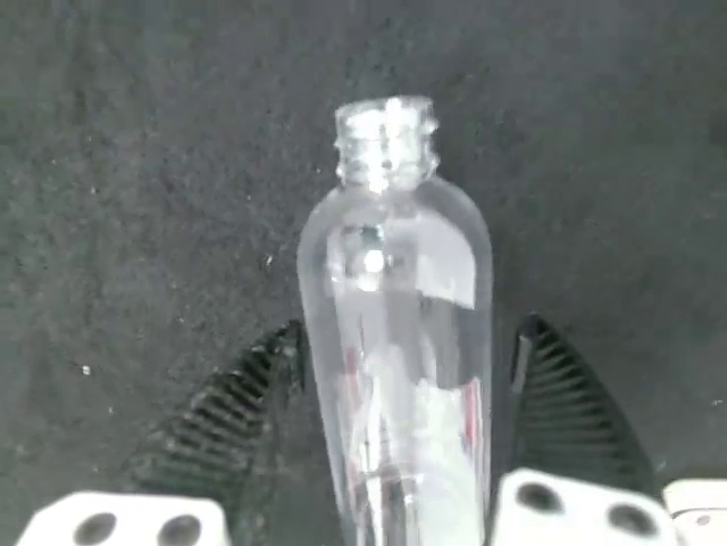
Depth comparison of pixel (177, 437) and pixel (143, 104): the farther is pixel (143, 104).
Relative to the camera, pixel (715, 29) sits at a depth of twelve centimetres.
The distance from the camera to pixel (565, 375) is eleven centimetres.
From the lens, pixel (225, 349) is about fifteen centimetres away.
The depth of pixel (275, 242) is thirteen centimetres.
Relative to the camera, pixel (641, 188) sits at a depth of thirteen centimetres.
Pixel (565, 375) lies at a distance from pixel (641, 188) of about six centimetres.
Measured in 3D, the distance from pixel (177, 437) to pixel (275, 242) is six centimetres.
